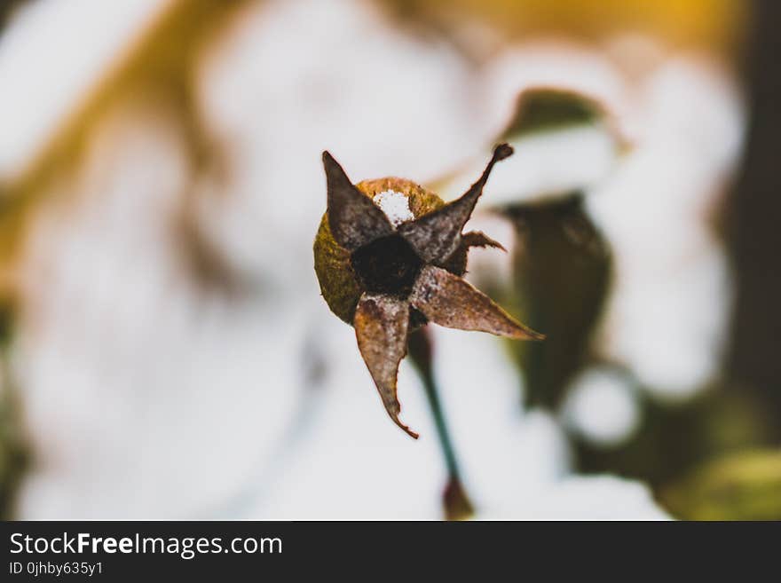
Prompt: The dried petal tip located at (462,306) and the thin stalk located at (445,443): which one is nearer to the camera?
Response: the dried petal tip

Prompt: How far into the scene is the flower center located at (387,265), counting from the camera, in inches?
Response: 3.5 inches

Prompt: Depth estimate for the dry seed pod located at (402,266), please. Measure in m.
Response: 0.088 meters

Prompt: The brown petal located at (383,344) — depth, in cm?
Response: 8.5 centimeters

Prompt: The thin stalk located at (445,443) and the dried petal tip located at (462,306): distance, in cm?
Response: 3.6 centimeters

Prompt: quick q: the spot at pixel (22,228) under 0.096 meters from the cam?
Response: no

